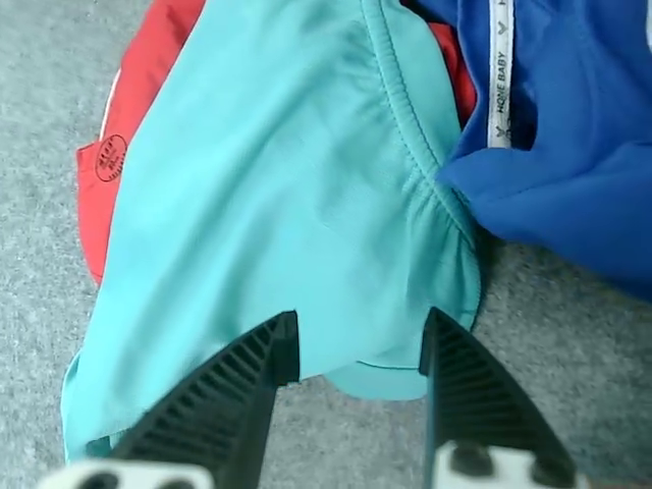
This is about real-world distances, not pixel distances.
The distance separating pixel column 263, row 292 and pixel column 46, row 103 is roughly 26.1 cm.
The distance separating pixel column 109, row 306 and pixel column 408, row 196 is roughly 17.0 cm.
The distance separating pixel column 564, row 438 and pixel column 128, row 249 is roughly 22.0 cm.
